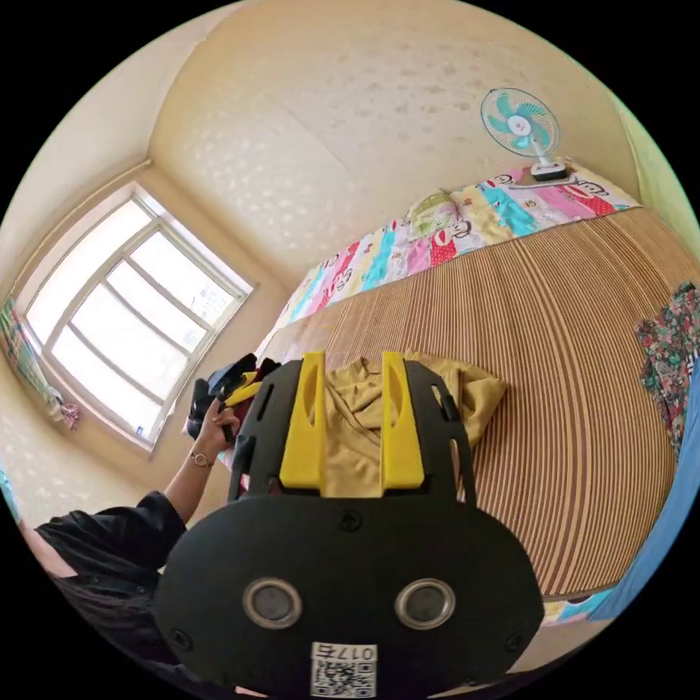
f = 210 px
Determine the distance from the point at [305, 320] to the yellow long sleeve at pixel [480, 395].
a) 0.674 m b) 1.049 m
b) 1.049 m
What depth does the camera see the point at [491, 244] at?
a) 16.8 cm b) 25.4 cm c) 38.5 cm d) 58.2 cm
d) 58.2 cm
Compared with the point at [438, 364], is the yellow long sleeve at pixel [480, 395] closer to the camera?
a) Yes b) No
a) Yes
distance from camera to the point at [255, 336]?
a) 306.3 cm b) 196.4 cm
b) 196.4 cm
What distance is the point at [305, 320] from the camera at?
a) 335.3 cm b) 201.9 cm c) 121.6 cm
c) 121.6 cm
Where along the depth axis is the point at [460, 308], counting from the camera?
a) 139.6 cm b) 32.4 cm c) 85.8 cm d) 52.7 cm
d) 52.7 cm
